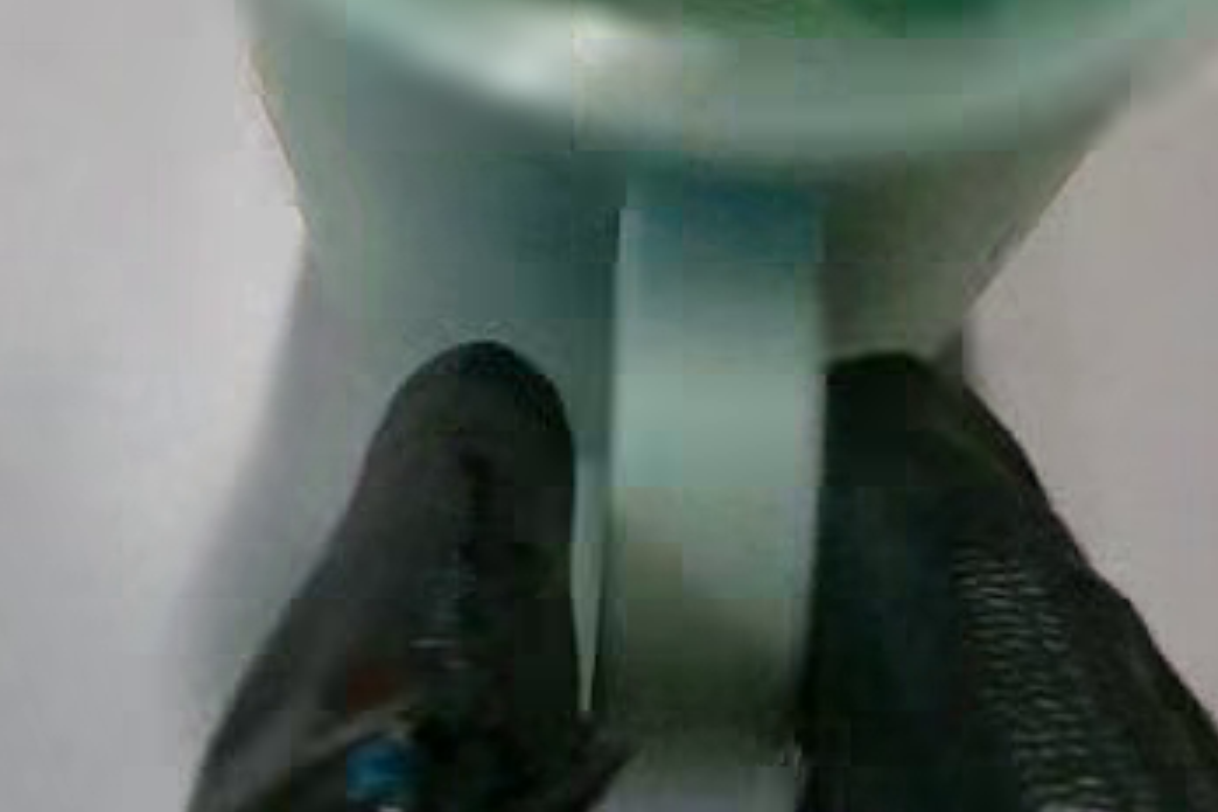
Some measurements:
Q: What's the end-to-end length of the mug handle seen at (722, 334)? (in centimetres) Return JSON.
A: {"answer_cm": 3.0}
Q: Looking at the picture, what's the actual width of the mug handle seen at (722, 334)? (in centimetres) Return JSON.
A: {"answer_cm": 1.1}
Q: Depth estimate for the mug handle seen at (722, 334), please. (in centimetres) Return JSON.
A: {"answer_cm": 7.7}
